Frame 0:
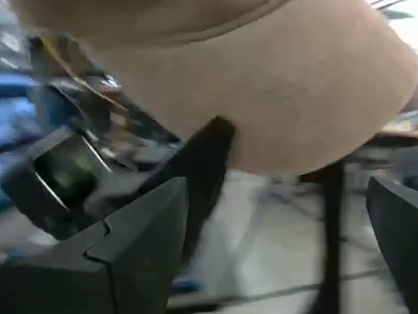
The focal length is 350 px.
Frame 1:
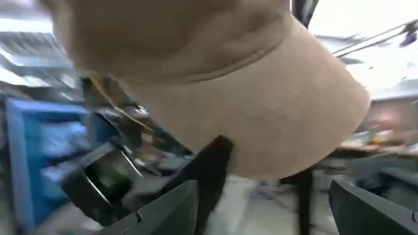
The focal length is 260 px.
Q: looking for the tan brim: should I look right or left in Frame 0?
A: right
